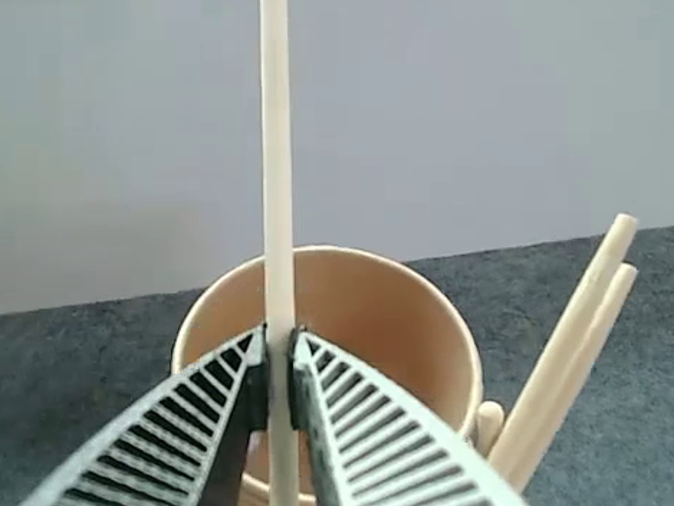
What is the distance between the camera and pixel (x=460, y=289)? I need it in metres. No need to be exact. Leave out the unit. 0.44
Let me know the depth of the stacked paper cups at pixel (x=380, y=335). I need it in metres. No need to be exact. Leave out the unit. 0.20
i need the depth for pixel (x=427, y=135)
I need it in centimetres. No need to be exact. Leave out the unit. 38
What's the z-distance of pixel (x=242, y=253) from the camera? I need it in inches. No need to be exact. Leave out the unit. 16
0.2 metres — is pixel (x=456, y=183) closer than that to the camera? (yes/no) No
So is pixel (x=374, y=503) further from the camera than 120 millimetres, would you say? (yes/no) No
